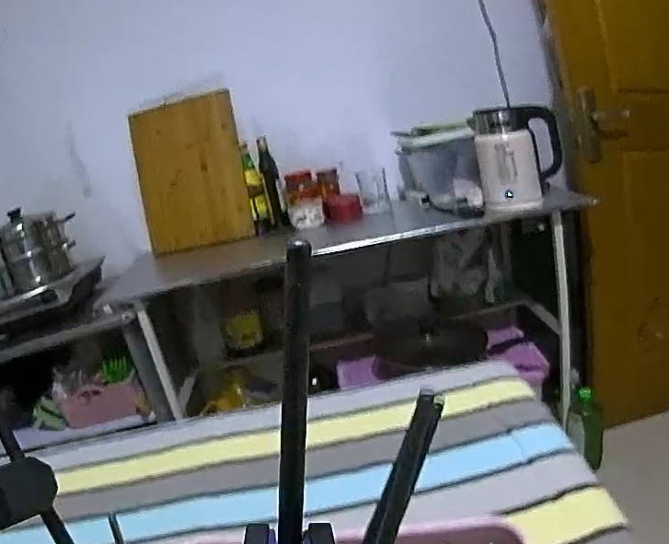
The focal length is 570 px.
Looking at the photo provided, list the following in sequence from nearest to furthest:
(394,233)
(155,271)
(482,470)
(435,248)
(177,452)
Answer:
(482,470) → (177,452) → (394,233) → (155,271) → (435,248)

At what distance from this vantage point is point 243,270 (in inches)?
49.61

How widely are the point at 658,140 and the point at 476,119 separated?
0.555 meters

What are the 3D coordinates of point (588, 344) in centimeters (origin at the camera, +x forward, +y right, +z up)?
(148.6, 72.0, -17.3)

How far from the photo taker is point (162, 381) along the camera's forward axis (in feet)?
4.296

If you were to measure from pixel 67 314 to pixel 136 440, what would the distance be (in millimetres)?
827

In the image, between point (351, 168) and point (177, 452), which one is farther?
point (351, 168)

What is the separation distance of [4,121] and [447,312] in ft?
4.834

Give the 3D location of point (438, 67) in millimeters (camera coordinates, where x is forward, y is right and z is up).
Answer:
(1623, 316, 627)

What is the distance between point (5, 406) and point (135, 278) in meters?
0.532

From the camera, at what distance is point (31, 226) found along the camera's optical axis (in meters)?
1.336

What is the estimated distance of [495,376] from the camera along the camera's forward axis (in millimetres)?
597

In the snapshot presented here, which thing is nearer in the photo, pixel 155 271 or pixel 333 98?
pixel 155 271

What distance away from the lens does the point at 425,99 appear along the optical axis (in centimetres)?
164.4

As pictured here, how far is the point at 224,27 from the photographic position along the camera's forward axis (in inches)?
61.12

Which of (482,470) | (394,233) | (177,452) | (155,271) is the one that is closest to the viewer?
(482,470)

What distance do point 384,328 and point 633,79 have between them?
0.998 metres

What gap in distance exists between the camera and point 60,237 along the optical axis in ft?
4.592

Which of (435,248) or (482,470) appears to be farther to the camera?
(435,248)

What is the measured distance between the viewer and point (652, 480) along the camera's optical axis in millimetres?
1291

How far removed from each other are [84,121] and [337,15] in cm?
80.9

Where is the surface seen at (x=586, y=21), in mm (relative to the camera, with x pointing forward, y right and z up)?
(1269, 648, 679)

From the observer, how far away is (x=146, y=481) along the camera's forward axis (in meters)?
0.525
